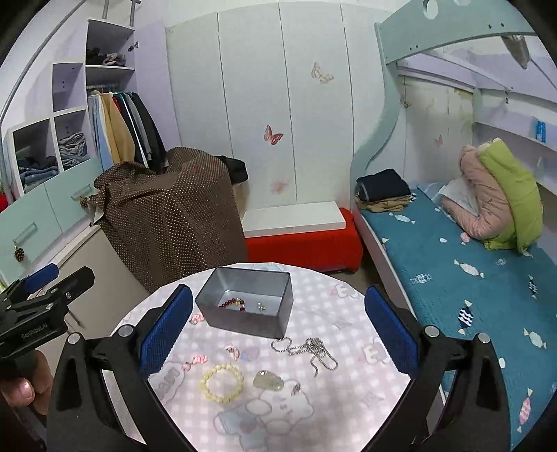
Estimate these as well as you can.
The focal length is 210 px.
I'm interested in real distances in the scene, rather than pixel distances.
[request] How far are pixel (171,95) and pixel (442,113) from each other?
[reply] 189.7 cm.
[request] How far would I have to move to get from pixel (185,71) to pixel (206,82) in a straight line?
[reply] 18.4 cm.
[request] Pixel (352,395) vs pixel (206,82): is the first one farther from the camera? (yes/no)
[reply] No.
[request] i need the depth for pixel (348,137)
[reply] 124.8 cm.
[request] What depth does the camera see pixel (442,113) at?
[reply] 105.5 cm.
